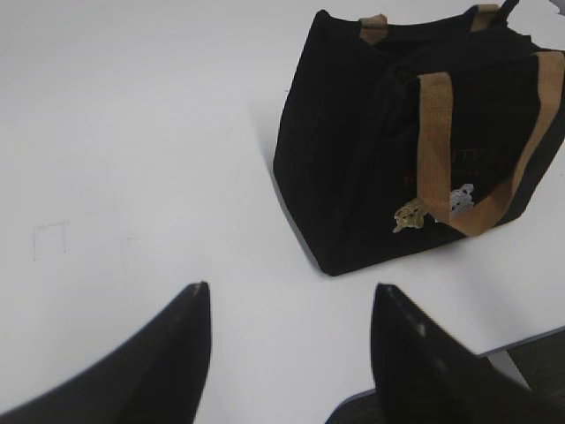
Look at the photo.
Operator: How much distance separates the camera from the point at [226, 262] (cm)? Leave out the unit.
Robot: 31.3
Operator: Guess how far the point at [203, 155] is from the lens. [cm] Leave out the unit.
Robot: 37.3
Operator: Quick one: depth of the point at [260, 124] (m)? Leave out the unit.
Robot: 0.404
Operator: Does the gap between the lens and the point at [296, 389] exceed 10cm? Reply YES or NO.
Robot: YES
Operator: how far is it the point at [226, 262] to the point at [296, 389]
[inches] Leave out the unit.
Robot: 3.9
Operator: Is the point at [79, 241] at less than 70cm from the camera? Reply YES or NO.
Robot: YES
